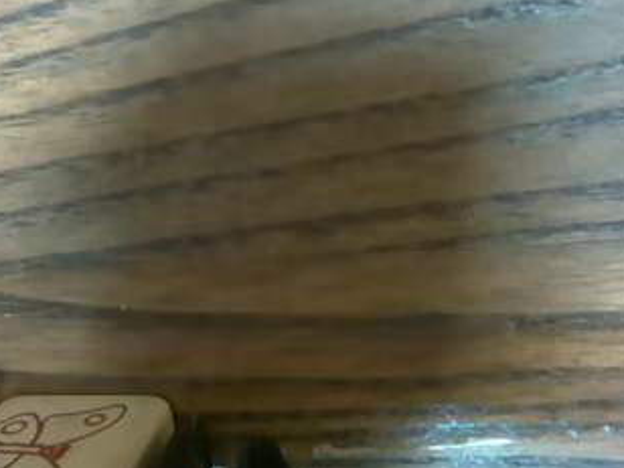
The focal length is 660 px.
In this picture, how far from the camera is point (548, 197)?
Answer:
3.5 inches
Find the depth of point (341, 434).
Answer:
3.9 inches
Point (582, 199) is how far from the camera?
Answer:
3.5 inches
